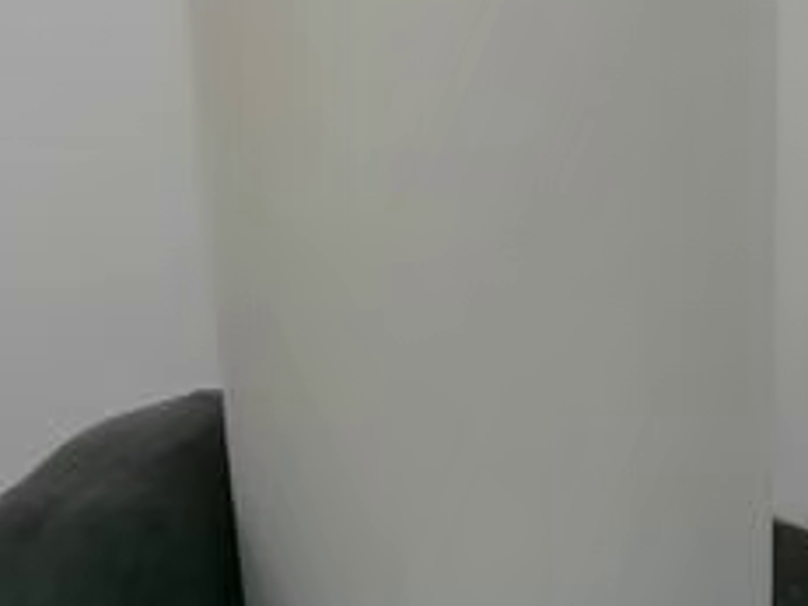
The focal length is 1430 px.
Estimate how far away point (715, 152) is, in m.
0.078
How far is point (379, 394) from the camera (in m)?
0.075
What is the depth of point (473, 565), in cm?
7.6
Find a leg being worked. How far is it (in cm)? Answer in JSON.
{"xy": [487, 366], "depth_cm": 7.4}
